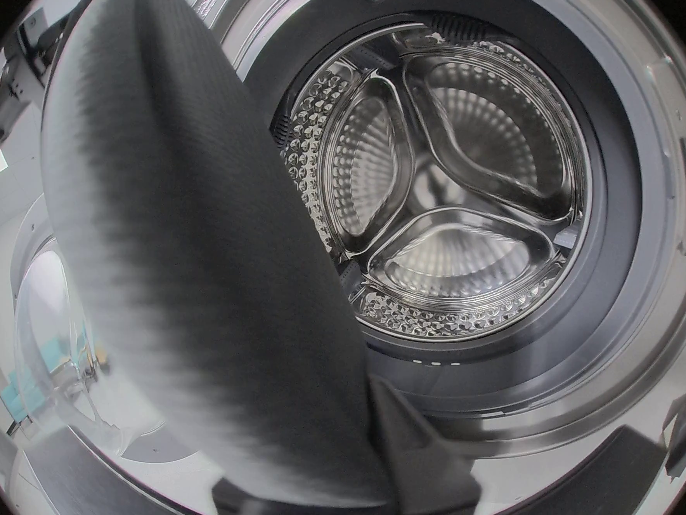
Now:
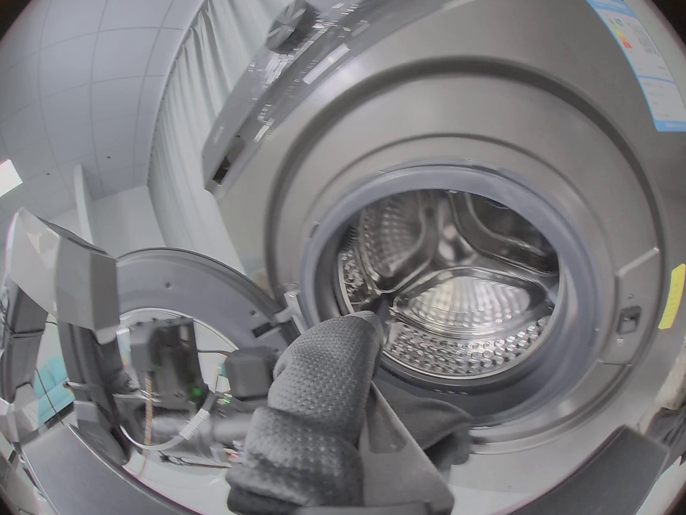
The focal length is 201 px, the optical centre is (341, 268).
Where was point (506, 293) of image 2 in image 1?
[501, 247]
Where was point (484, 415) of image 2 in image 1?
[491, 392]
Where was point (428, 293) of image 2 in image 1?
[406, 252]
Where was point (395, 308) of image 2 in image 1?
[368, 274]
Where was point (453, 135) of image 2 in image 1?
out of view
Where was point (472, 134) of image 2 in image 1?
out of view
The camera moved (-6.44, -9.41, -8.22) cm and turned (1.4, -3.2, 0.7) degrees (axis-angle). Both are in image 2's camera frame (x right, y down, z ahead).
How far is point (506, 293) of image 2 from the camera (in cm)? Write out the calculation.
In image 1: (501, 247)
Lens distortion: too large to triangulate
Estimated depth ≈ 38.6 cm
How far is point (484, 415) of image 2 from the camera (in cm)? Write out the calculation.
In image 1: (491, 392)
Lens distortion: too large to triangulate
Estimated depth ≈ 18.1 cm
